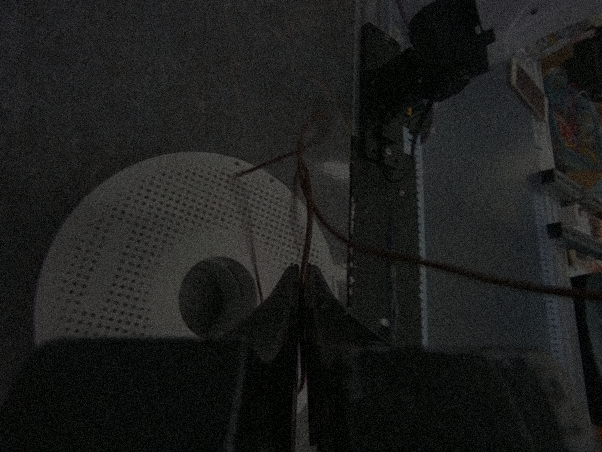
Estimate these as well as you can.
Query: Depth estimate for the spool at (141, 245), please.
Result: about 21.8 cm
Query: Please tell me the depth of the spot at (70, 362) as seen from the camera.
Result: about 3.3 cm
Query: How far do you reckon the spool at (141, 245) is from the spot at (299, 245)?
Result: about 11.4 cm
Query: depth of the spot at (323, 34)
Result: about 44.8 cm
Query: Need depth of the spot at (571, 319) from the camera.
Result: about 70.5 cm
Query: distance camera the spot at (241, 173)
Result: about 26.7 cm
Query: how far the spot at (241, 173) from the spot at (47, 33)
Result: about 17.9 cm
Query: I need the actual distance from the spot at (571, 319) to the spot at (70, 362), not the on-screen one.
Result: about 87.3 cm
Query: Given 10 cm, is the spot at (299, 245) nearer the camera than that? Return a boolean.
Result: false
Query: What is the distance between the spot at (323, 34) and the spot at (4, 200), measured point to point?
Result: about 37.3 cm
